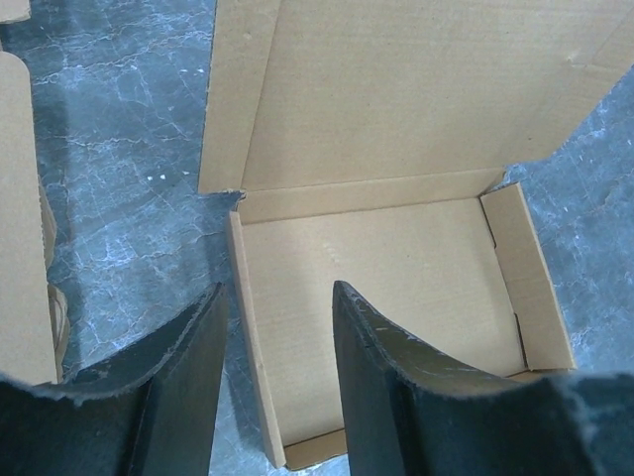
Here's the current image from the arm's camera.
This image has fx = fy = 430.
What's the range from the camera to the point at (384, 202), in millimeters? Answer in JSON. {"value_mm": 290}
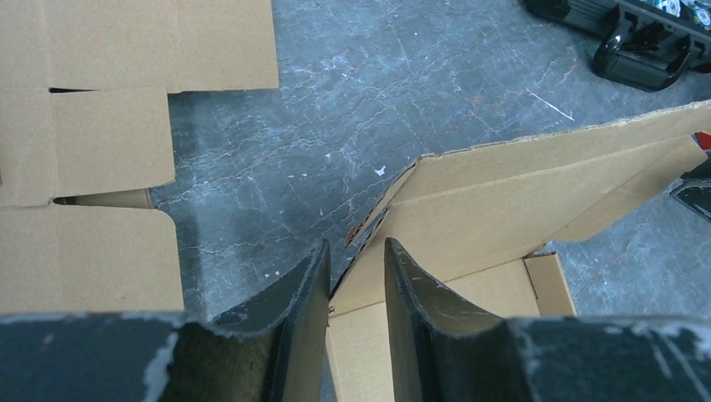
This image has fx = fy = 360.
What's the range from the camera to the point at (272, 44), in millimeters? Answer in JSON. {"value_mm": 234}
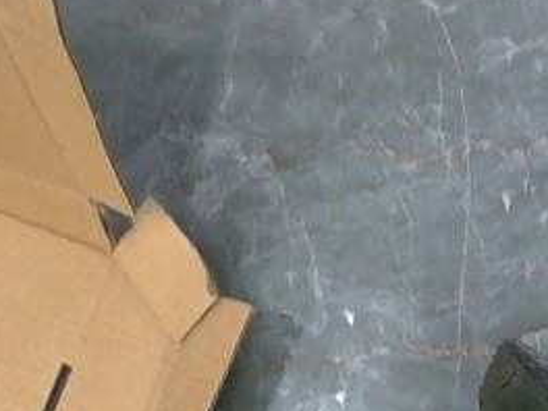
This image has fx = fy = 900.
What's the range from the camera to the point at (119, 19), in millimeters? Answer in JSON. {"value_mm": 336}
